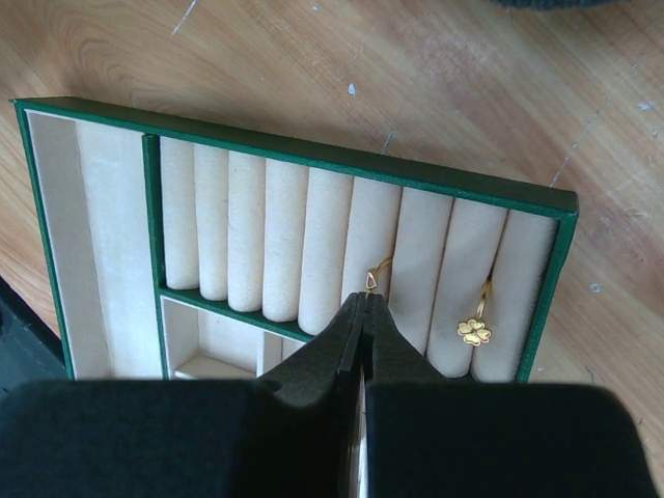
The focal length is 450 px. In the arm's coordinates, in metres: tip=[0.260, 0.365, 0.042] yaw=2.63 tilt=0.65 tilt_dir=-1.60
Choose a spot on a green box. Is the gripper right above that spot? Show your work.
Green box: pixel (527, 197)
Where the gripper would land: (389, 280)
Error right in the image: about 0.047 m
Error up in the image: about 0.039 m
Image right, in the arm's axes = (cos(yaw), sin(yaw)) = (cos(2.63), sin(2.63)) = (-0.872, 0.490)
Image up, in the arm's axes = (-sin(yaw), cos(yaw)) = (-0.490, -0.872)
Move = error right * image right + error up * image up = 0.047 * (-0.872, 0.490) + 0.039 * (-0.490, -0.872) = (-0.060, -0.011) m
Target = tip + move = (0.260, 0.365) + (-0.060, -0.011) = (0.200, 0.354) m
Length of the move = sqrt((-0.060)^2 + (-0.011)^2) = 0.061 m
Lined up (within 0.02 m)? 0.061 >= 0.02, so no
